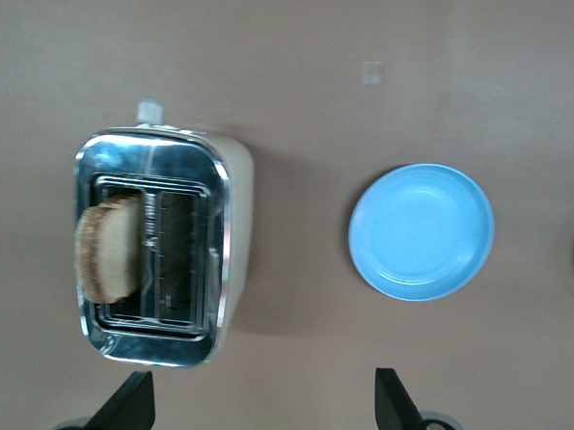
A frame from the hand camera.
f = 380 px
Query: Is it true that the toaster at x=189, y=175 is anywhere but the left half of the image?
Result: no
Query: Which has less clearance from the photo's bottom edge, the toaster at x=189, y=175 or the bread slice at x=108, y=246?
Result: the bread slice
